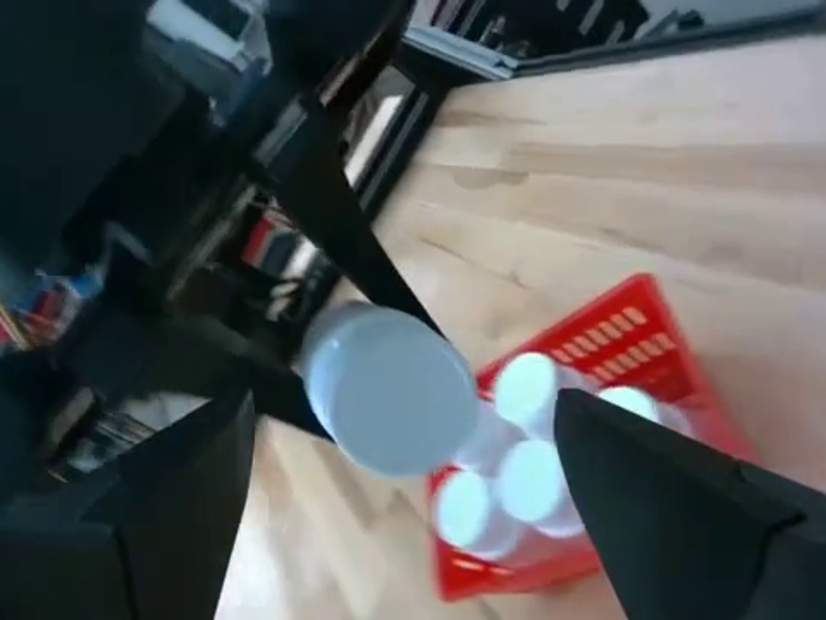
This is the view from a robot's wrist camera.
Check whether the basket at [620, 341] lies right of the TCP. Yes.
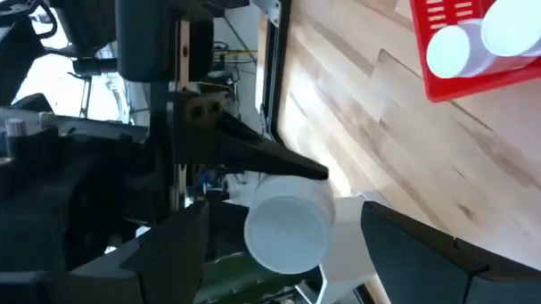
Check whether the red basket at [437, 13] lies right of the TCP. Yes.
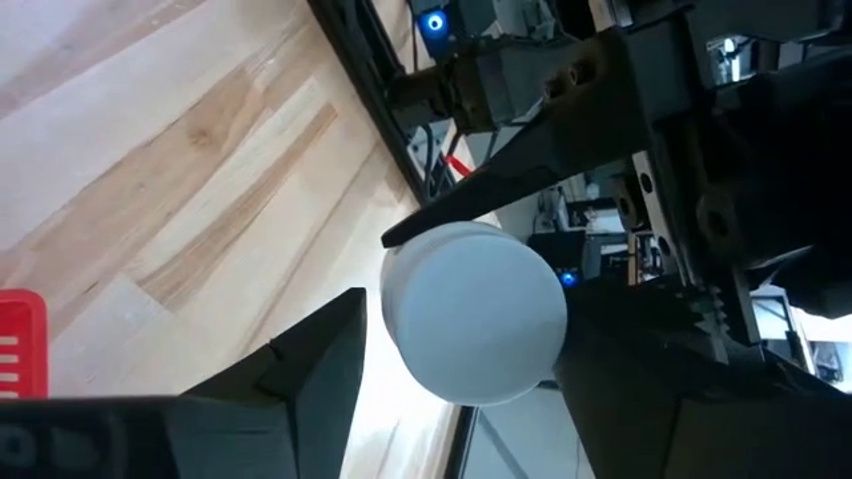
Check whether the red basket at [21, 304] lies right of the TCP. No.
